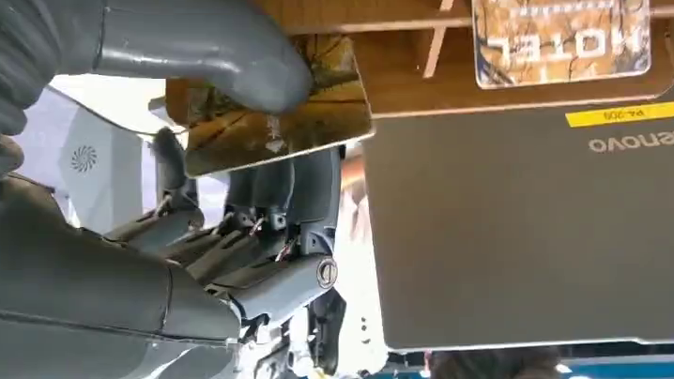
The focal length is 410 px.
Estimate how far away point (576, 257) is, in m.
0.232
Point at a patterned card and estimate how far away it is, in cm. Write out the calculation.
Pixel: (559, 2)
Opposite edges: (473, 21), (648, 15)
Apparent size = sqrt((648 - 473)**2 + (21 - 15)**2) = 175 px
Physical size ~ 5.4 cm
Depth = focal length * physical size / apparent size = 410 * 5.4 / 175 = 12.7 cm
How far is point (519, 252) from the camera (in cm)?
23.9
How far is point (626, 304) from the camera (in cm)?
21.4
